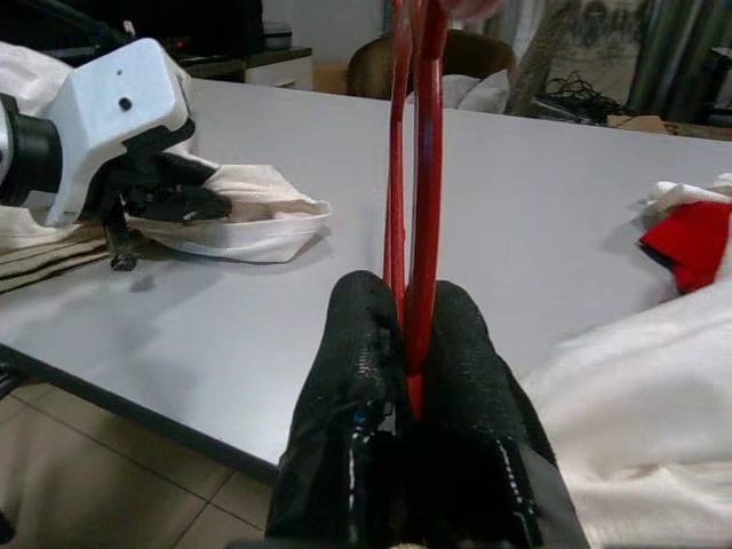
[INFO] depth reading for point (211,485): 91.7 centimeters.
[INFO] point (30,299) distance from viewpoint: 27.3 centimeters.
[INFO] point (167,507) observed depth: 87.8 centimeters.
[INFO] Euclidean distance point (32,351) to point (428,222): 25.5 centimeters.
[INFO] which farther point (222,397) vs point (428,222): Point (222,397).
[INFO] closer one (point (32,351), point (230,503)): Point (32,351).
